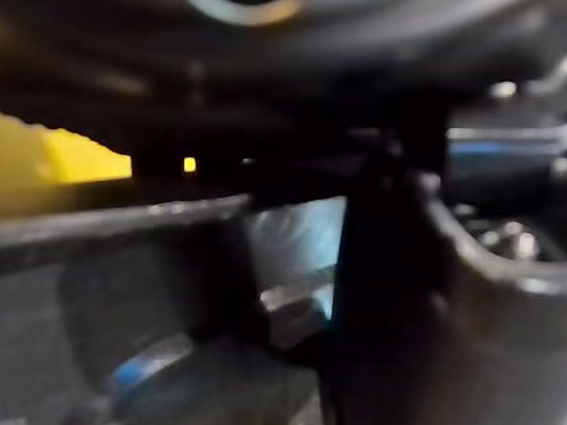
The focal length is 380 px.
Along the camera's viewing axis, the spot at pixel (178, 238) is 7.2 cm out.
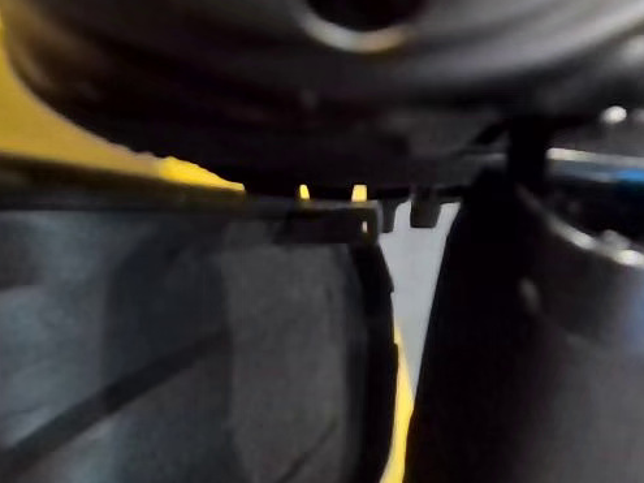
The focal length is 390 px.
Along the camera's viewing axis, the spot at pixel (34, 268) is 6.2 cm out.
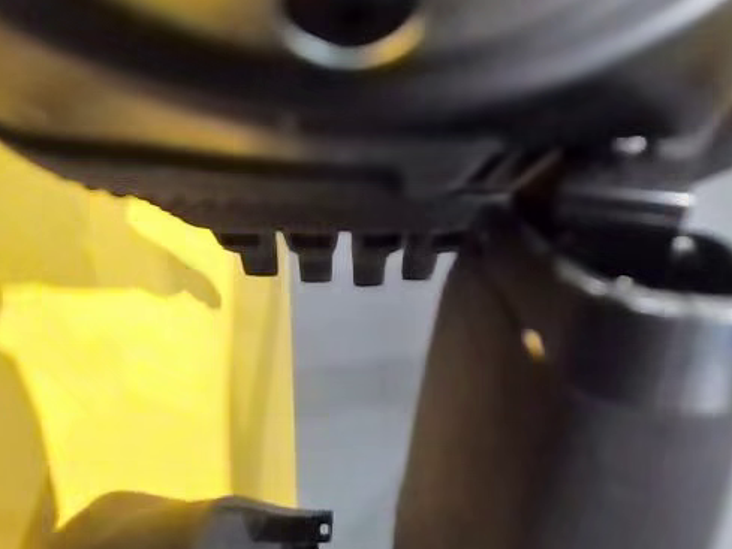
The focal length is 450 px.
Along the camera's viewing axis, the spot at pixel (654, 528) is 4.2 cm out.
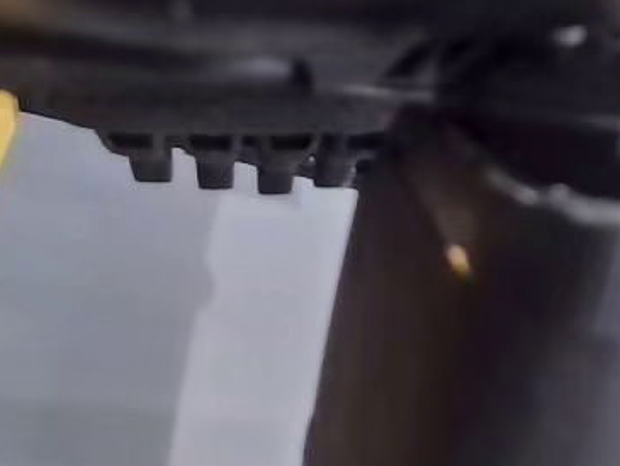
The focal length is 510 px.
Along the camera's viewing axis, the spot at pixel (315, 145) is 10.6 cm out.
